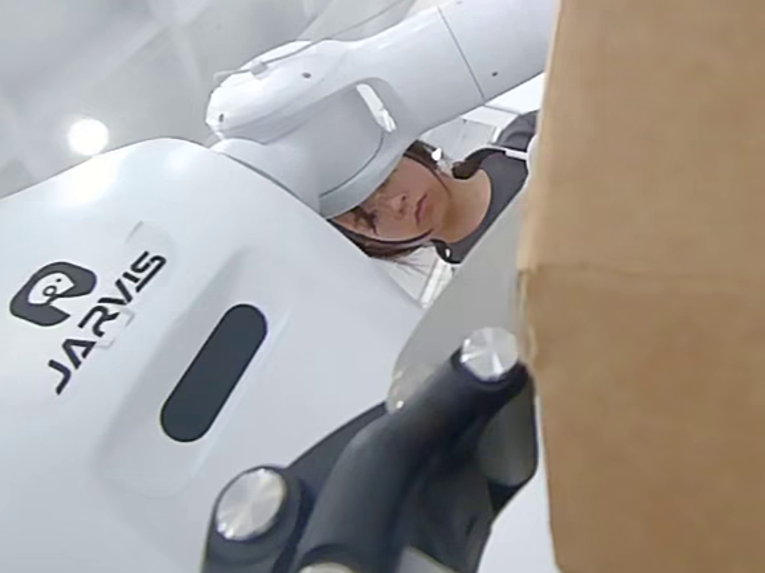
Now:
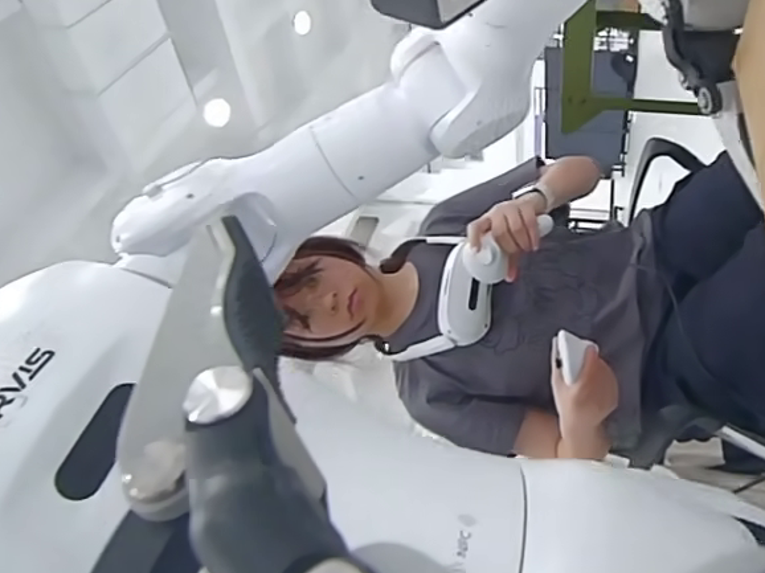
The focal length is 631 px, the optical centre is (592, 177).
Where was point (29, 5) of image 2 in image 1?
out of view
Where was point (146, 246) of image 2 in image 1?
[249, 130]
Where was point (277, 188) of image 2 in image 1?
[402, 76]
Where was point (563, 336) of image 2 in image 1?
hidden
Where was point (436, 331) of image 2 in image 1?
hidden
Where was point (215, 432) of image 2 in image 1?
on the gripper
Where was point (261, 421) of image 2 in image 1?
on the gripper
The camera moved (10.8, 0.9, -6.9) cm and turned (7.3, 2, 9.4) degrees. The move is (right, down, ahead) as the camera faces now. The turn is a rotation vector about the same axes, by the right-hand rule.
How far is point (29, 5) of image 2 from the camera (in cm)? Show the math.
Match in image 1: out of view, so can't triangulate
Estimated depth ≈ 412.3 cm
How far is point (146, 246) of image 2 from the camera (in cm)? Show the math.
Match in image 1: (249, 130)
Lens distortion: too large to triangulate
Estimated depth ≈ 52.2 cm
